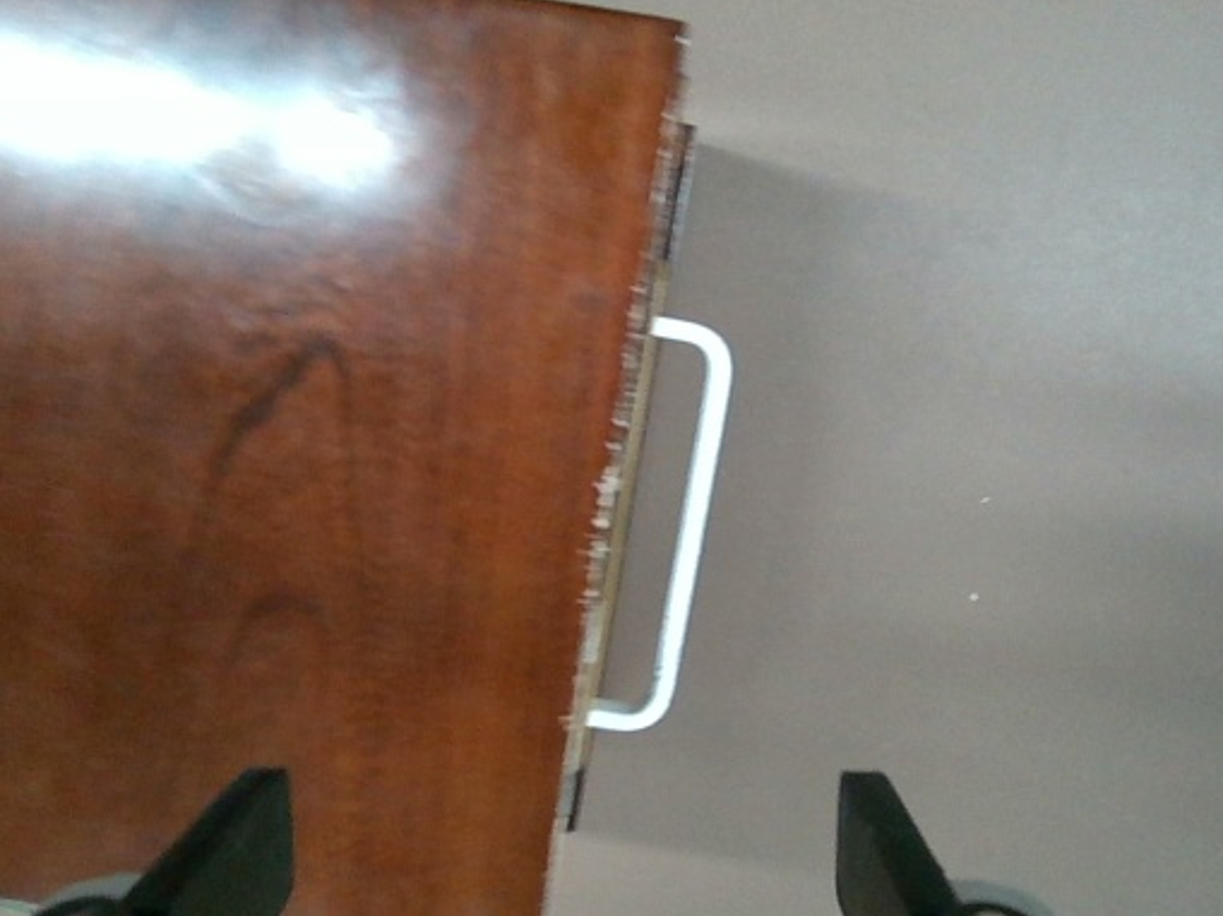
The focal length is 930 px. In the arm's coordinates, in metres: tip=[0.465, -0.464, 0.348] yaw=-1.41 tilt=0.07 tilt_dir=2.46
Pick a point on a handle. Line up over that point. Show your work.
Handle: at (707, 419)
Going straight down, the gripper lands at: (638, 491)
Error right in the picture ~ 0.034 m
Error up in the picture ~ 0.052 m
Picture right, in the arm's axes = (cos(yaw), sin(yaw)) = (cos(-1.41), sin(-1.41)) = (0.160, -0.987)
Picture up, in the arm's axes = (-sin(yaw), cos(yaw)) = (0.987, 0.160)
Move = error right * picture right + error up * picture up = 0.034 * (0.160, -0.987) + 0.052 * (0.987, 0.160) = (0.057, -0.025) m
Goal = tip + move = (0.465, -0.464) + (0.057, -0.025) = (0.522, -0.489) m
Distance to move = sqrt(0.057**2 + (-0.025)**2) = 0.062 m
Lined up already (within 0.02 m)? 0.062 >= 0.02, so no
